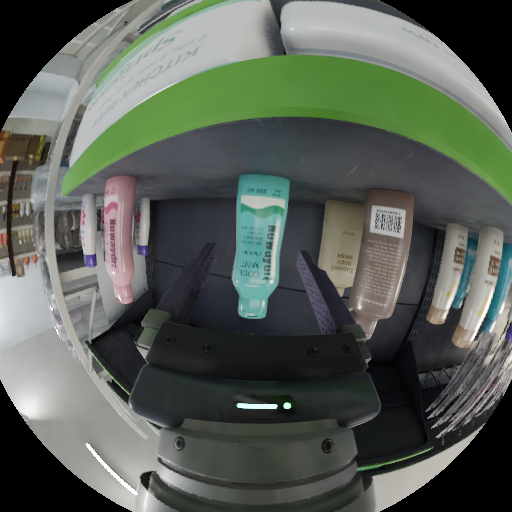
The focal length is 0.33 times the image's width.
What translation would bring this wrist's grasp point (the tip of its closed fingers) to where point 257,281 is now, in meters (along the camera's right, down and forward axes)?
(0.000, 0.033, 0.040)

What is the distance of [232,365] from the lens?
4.7 centimetres

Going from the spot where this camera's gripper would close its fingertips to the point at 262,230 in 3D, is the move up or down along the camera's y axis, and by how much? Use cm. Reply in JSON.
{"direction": "up", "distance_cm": 2.8}

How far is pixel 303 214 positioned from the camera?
0.37 meters

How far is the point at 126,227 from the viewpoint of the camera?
0.18 meters

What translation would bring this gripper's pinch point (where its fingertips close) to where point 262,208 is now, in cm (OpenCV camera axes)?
(0.6, -5.2, 2.2)

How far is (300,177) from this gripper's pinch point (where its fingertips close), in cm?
10.3

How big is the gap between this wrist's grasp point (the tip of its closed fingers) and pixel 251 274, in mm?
47

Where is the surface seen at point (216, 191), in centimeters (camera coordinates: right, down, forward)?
(-8.2, -13.3, 33.1)

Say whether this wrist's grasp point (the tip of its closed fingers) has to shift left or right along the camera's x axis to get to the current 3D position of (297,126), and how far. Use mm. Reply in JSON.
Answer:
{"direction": "right", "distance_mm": 22}

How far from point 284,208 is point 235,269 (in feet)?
0.32

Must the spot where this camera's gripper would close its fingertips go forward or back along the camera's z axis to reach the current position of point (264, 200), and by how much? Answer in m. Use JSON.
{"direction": "forward", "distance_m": 0.021}

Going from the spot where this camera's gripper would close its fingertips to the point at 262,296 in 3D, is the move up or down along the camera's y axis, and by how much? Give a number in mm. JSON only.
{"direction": "down", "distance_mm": 55}

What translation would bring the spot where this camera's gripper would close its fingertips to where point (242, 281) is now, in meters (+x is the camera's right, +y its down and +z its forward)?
(-0.018, 0.033, 0.042)

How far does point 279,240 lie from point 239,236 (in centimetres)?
4.9

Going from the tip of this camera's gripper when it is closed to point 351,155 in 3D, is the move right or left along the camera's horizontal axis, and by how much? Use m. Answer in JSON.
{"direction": "right", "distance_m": 0.067}

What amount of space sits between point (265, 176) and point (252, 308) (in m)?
0.17

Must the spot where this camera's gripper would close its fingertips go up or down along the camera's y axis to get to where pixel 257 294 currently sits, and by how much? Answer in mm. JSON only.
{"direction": "down", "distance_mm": 51}

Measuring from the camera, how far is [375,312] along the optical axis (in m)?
0.16

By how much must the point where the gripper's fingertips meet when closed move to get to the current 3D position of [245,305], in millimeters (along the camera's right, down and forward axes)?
(-16, 68, 55)
